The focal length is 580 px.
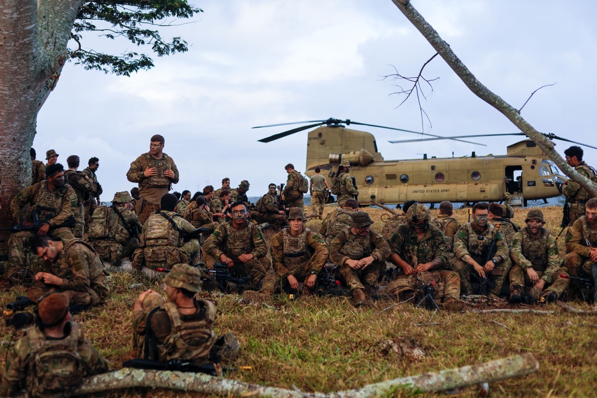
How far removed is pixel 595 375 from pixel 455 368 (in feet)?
4.73

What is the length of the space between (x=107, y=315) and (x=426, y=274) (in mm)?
4632

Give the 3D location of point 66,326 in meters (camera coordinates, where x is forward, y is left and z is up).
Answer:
(4.93, 1.97, -1.08)

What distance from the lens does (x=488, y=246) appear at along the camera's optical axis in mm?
9336

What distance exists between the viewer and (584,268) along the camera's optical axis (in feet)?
28.8

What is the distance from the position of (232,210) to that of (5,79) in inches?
162

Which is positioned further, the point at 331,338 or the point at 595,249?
the point at 595,249

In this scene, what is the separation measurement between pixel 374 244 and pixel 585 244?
10.5 feet

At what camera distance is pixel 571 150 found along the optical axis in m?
10.7

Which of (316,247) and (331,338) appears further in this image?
(316,247)

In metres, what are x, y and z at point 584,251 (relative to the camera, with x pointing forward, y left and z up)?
(8.75, -4.31, -0.79)

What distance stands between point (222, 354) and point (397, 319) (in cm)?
253

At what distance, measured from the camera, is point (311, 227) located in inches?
629

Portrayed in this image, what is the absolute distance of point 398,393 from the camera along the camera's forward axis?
5.08 meters

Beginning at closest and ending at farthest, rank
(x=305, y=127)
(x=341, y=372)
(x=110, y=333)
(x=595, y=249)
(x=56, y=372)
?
(x=56, y=372) → (x=341, y=372) → (x=110, y=333) → (x=595, y=249) → (x=305, y=127)

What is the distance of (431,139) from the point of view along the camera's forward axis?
53.4ft

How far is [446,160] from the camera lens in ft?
86.2

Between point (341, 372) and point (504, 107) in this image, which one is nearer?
point (341, 372)

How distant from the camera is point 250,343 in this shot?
255 inches

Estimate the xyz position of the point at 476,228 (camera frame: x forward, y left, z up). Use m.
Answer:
(9.43, -2.89, -0.47)

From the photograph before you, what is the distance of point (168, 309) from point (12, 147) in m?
5.56

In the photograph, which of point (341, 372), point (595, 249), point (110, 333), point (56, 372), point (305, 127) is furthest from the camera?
point (305, 127)

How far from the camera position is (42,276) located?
7.04 metres
